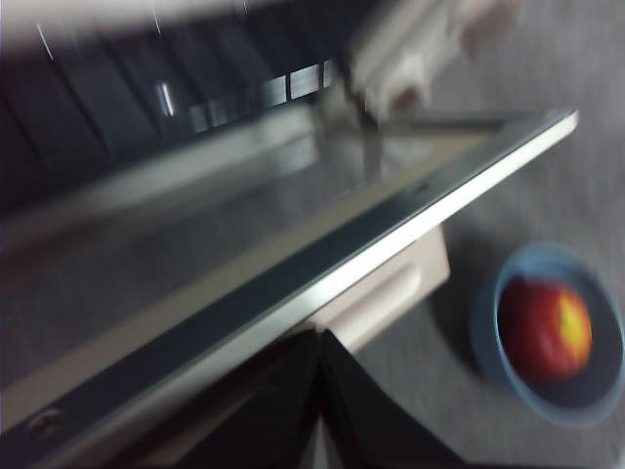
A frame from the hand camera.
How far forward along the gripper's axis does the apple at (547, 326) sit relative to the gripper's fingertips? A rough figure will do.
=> 6 in
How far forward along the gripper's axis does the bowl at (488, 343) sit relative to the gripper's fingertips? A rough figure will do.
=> 6 in
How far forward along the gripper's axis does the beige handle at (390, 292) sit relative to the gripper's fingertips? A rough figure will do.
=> 1 in
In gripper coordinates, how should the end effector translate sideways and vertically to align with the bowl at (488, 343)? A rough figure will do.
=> right: 5 in, down: 4 in
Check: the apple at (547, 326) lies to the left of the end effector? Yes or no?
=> no
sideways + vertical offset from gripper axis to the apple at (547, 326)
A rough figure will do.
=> right: 6 in, down: 4 in
